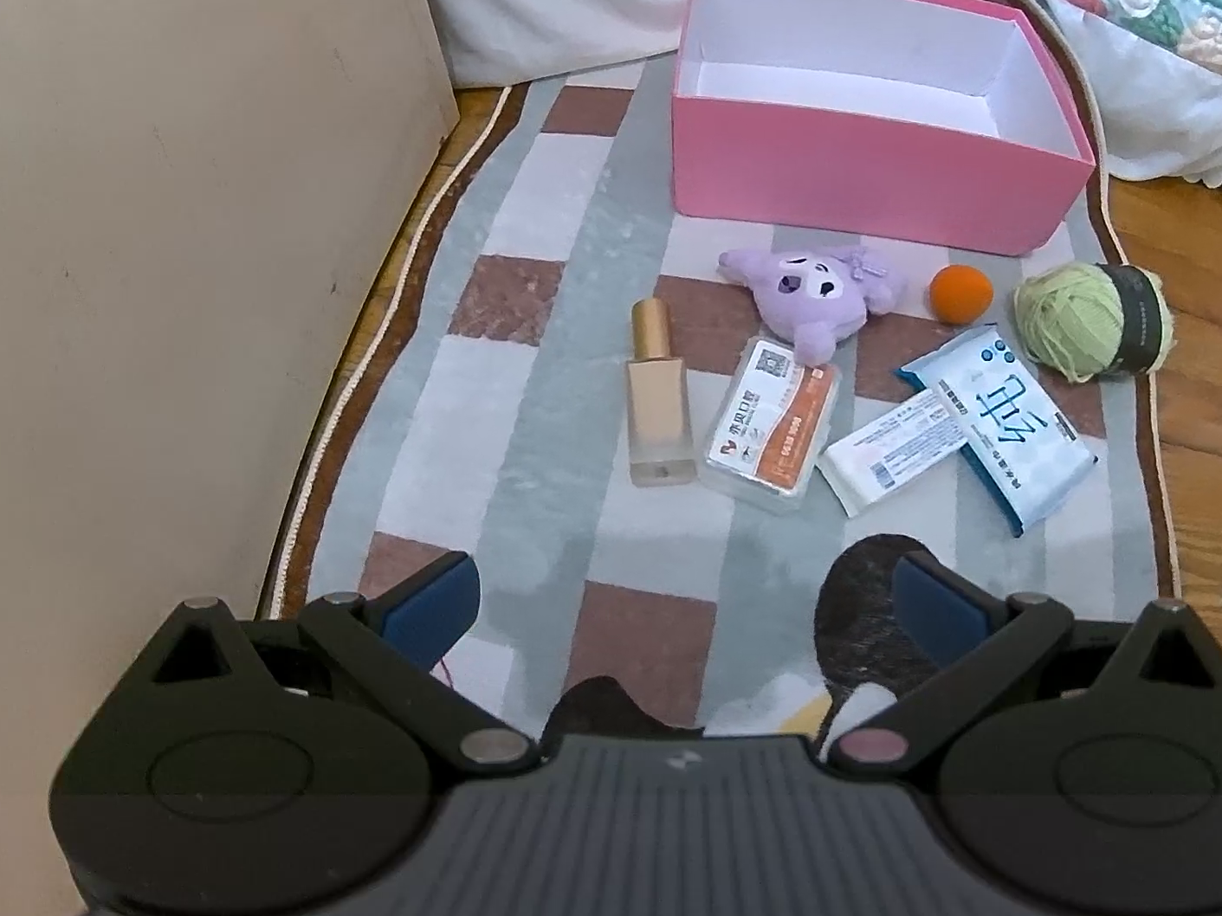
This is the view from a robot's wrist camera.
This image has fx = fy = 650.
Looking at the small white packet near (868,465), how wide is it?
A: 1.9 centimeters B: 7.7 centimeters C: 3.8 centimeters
C
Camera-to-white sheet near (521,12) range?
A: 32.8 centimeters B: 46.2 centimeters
B
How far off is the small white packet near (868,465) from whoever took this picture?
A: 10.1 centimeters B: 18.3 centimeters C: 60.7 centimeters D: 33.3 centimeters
D
